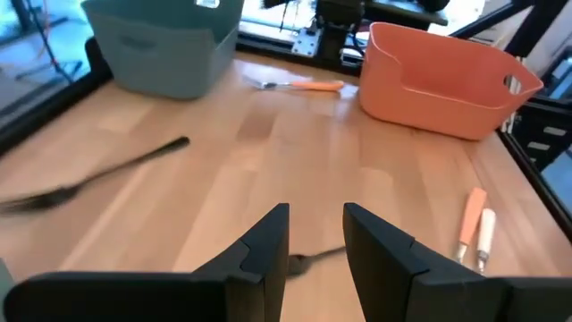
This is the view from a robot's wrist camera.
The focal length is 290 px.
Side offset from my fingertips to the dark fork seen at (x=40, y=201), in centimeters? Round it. left: 27
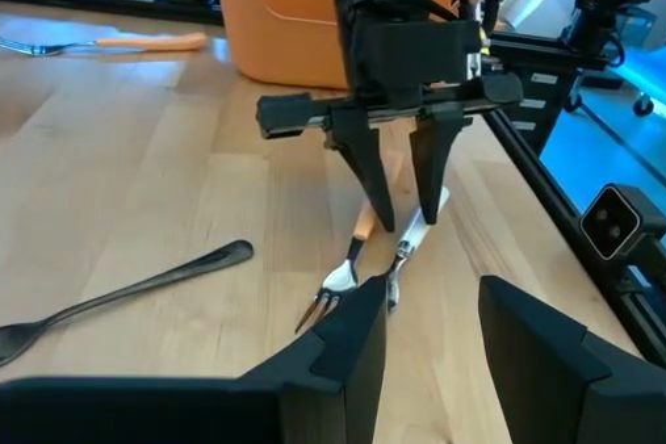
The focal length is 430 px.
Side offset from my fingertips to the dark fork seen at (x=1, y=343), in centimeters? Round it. left: 20
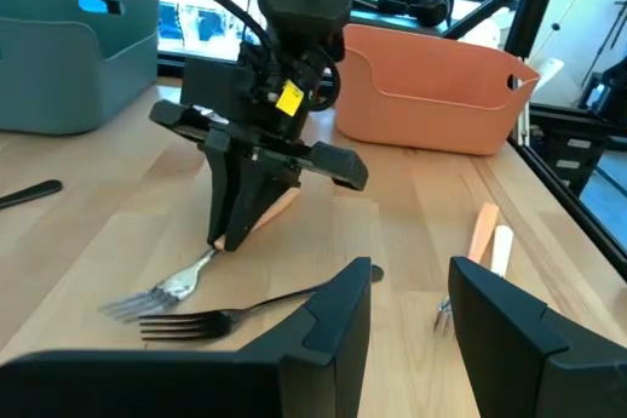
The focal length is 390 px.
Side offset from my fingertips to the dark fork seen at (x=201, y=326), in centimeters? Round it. left: 12
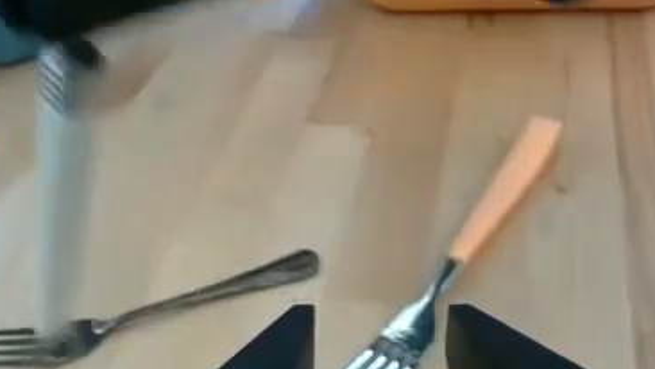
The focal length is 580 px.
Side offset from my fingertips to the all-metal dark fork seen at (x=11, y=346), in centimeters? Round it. left: 17
